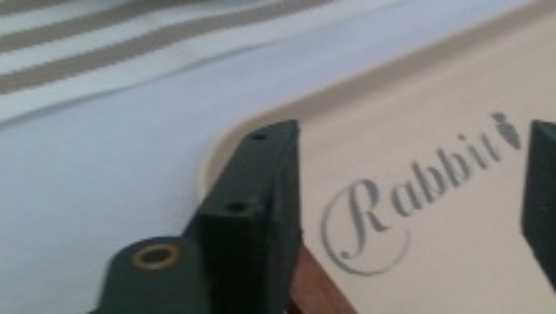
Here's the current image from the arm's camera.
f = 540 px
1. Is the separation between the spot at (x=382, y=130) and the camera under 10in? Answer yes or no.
yes
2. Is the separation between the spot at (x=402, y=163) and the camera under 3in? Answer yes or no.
no
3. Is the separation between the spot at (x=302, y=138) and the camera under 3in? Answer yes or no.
no
